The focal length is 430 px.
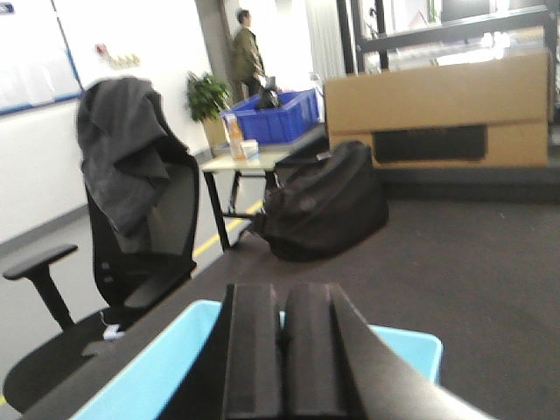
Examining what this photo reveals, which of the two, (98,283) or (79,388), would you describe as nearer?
(79,388)

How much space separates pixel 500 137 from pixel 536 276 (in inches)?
13.44

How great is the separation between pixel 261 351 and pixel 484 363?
0.553 meters

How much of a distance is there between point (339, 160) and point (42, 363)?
0.932m

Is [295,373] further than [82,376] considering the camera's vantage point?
No

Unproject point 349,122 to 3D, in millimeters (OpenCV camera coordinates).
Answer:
(174, -178, 1068)

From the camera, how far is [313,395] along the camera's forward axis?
7.7 cm

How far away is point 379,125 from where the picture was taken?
103.2 centimetres

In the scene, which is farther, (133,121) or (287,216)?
(133,121)

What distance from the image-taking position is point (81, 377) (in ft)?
2.161

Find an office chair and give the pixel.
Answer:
[184,206]

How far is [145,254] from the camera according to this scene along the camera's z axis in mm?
1412

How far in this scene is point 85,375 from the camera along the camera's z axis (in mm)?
661

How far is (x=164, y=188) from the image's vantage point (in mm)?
1356

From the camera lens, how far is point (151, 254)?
55.58 inches

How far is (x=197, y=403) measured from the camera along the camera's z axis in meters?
0.073

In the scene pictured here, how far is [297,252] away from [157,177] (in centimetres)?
64.5

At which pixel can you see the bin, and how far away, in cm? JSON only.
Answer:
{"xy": [158, 368], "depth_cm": 53.3}

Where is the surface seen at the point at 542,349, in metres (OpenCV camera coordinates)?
(0.328, 0.193, 0.543)
